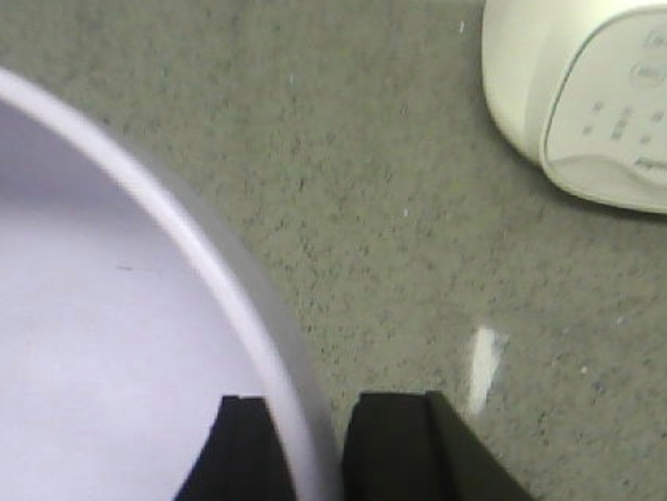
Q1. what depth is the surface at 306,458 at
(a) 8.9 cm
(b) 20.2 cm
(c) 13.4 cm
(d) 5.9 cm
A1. a

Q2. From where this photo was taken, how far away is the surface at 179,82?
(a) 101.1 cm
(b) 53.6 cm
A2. b

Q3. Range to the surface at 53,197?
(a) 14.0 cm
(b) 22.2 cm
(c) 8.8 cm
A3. a

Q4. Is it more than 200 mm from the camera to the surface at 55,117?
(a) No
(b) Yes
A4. a

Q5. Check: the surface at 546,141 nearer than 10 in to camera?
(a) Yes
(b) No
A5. b

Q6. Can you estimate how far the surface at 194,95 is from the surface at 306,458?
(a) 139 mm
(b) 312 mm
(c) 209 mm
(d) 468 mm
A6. d

